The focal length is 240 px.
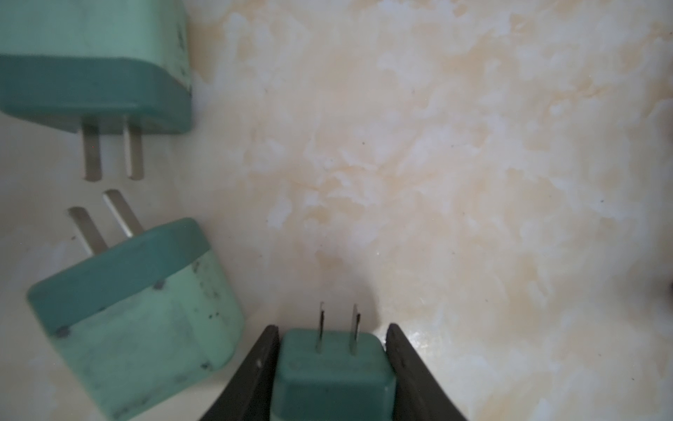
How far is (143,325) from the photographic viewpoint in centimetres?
6.7

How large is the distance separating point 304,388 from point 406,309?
0.053 m

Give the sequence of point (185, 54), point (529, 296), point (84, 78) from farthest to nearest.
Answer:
point (529, 296), point (185, 54), point (84, 78)

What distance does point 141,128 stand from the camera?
77 millimetres

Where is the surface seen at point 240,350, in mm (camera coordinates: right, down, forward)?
(-38, 55, 96)

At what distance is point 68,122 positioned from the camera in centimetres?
6.9

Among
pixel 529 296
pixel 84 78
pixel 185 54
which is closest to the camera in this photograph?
pixel 84 78

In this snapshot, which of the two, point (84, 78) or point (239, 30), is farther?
point (239, 30)

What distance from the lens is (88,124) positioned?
7.1 centimetres

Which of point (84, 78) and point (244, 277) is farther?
point (244, 277)

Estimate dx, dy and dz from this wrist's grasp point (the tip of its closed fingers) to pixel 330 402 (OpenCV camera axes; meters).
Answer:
(-0.001, 0.005, -0.024)

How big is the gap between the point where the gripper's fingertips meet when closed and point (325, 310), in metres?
0.011

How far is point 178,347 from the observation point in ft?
0.225

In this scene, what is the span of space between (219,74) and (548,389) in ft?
0.658

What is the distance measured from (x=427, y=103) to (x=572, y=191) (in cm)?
8.2

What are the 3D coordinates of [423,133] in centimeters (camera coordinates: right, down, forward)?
(3.8, -2.9, 10.0)

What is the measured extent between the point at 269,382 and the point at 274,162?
72 millimetres

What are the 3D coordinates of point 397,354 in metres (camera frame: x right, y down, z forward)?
(0.021, 0.046, 0.078)

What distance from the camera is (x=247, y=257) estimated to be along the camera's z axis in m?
0.094

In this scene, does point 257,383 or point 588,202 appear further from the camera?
point 588,202

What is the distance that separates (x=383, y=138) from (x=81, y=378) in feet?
0.393

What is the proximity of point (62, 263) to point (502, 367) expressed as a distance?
0.189 metres

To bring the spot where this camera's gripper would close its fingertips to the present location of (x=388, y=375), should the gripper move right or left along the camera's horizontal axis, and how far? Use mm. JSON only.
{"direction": "right", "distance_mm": 17}

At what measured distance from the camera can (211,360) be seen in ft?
0.233

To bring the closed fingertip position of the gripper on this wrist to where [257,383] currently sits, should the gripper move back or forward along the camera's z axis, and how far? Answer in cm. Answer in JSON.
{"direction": "back", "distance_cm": 2.7}

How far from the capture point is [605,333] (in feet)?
0.389

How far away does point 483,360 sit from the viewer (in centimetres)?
11.0
